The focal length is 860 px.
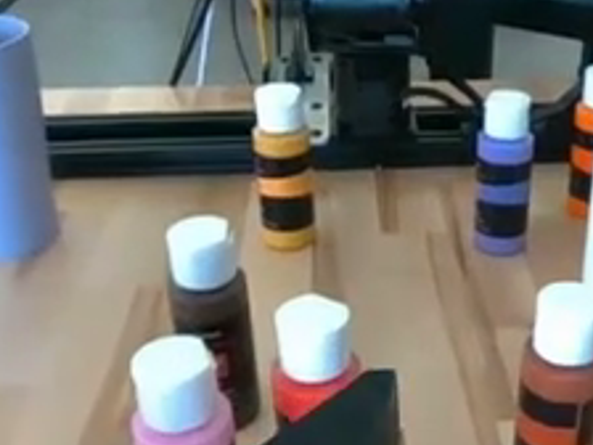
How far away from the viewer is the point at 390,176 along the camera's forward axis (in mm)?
631

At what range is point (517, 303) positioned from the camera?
18.84 inches

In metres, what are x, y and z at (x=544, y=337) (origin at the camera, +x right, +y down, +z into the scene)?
(0.092, 0.043, 0.309)

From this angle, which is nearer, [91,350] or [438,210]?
[91,350]

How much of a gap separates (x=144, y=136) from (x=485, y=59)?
423 mm

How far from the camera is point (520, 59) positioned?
94.8 centimetres

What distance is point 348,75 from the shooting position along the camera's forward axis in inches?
24.40

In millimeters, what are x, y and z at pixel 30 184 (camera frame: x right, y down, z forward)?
(-153, -22, 548)

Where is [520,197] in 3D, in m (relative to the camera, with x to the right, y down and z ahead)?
(0.136, -0.016, 0.509)

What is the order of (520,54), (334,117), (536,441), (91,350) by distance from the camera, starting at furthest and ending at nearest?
(520,54) → (334,117) → (91,350) → (536,441)

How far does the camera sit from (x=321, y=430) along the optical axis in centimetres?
8.8

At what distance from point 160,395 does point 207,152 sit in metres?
0.374

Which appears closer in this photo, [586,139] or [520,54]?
[586,139]

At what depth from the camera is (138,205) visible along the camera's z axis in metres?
0.610

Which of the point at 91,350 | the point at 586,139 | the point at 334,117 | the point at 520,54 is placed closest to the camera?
the point at 91,350

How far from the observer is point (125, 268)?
0.539 m

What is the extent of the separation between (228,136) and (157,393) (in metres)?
0.389

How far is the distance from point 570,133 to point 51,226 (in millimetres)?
362

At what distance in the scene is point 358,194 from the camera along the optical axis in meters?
0.609

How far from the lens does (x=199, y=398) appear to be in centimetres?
29.4

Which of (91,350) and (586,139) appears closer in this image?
(91,350)

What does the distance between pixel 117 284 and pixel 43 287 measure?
4.1 cm

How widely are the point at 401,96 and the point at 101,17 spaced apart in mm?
3254
